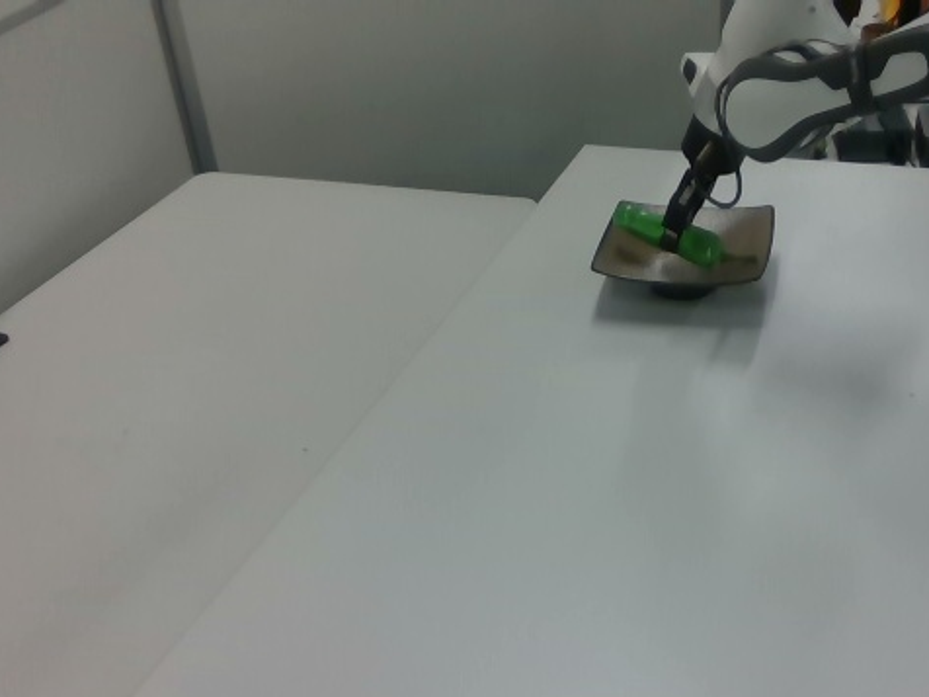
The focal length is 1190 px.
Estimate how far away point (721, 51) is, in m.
1.282
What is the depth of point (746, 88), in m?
1.168
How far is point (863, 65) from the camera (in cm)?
108.9
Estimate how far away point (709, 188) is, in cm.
140.3
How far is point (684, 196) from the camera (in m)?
1.379
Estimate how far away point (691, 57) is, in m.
1.356
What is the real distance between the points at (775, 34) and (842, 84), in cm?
15.2
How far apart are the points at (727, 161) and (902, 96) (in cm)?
29.9
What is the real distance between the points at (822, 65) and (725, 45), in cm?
18.0
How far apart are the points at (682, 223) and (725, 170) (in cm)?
7.9
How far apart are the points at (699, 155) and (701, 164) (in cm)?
1.2
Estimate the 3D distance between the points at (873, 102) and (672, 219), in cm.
35.6
